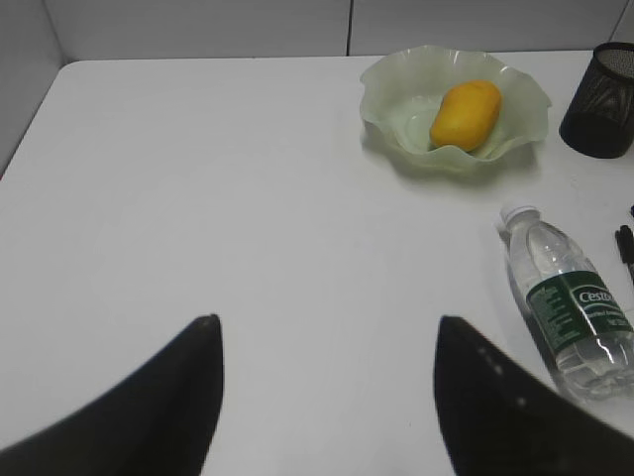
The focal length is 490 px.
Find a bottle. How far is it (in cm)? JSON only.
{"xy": [569, 302], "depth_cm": 35.9}
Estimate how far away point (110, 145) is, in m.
0.552
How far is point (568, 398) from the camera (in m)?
0.366
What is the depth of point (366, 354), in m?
0.384
